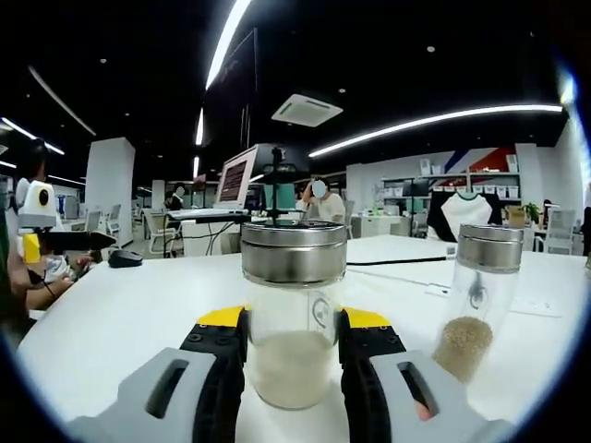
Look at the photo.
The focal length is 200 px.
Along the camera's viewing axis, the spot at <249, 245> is 0.083 metres out.
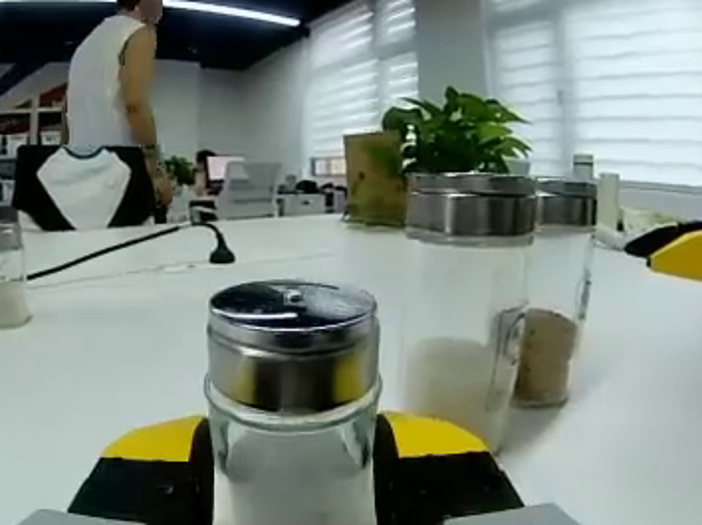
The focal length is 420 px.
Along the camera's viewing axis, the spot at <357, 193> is 1.093 metres out.
